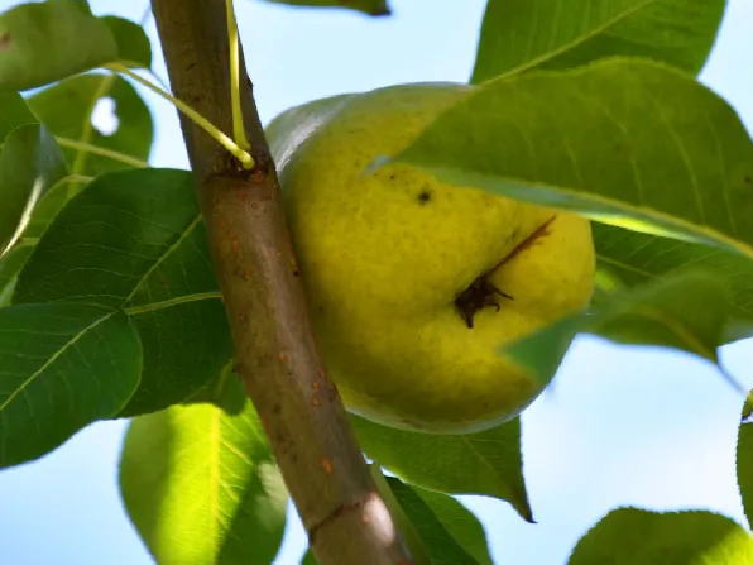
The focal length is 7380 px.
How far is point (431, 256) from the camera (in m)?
1.320
